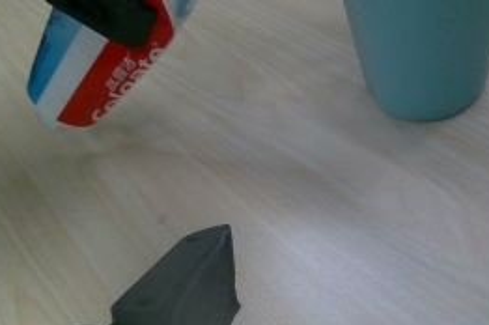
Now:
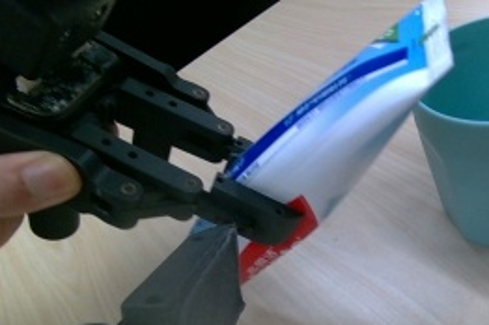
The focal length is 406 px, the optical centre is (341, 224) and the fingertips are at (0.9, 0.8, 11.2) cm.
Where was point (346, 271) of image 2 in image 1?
[258, 144]
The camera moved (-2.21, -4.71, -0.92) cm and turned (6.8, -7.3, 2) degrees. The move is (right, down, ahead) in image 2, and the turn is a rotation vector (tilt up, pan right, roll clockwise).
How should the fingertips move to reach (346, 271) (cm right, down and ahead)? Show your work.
Same point in image 1: (258, 144)
Lens distortion: small
Without the rotation = (258, 144) rotated by (-6.8, 7.3, -2) degrees = (310, 196)
Parallax in y = 196 - 271 = -75 px
Pixels from centre = 196 - 224 = -28 px
Depth = (focal length * move down - pixels from centre * move ahead) / parallax = (406 * (-4.71) - (-28) * (-0.92)) / (-75) = (-1912.26 - 25.76) / (-75) = -1938.02 / (-75) = 25.8 cm
Right of the camera = (x - centre x) * depth / focal length = (346 - 341) * 25.8 / 406 = 0.3 cm
Down from the camera = (y - centre y) * depth / focal length = (271 - 224) * 25.8 / 406 = 3.0 cm
Offset = (right, down, depth) - fingertips = (0.3, 3.0, 25.8) - (0.9, 0.8, 11.2) = (-0.6, 2.2, 14.6) cm
Between the fingers? no
